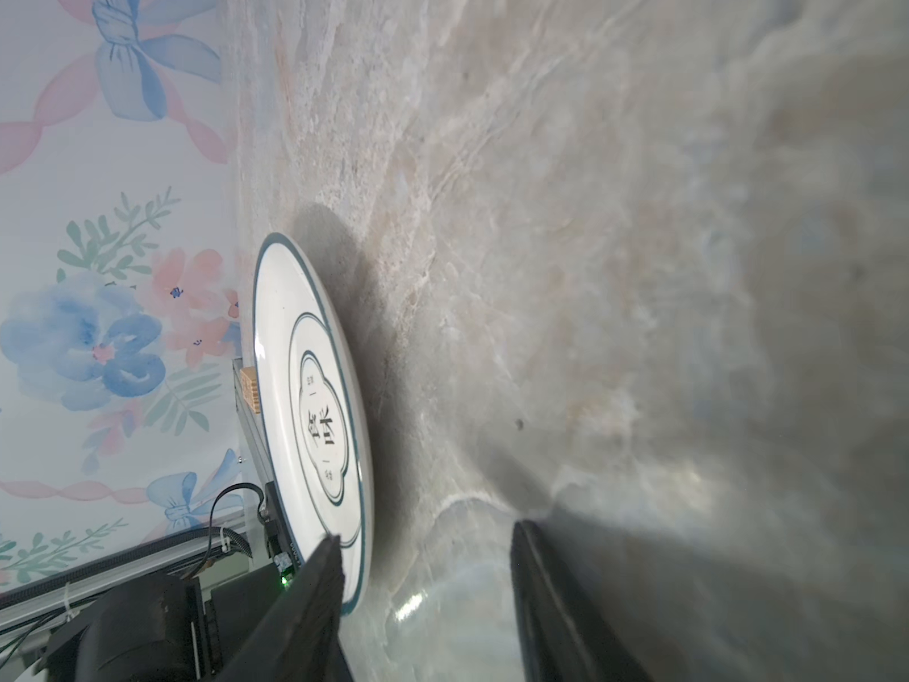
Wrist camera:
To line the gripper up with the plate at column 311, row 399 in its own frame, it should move 6.9 cm left and 3.4 cm down.
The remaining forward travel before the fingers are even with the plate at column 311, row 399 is 11.4 cm.
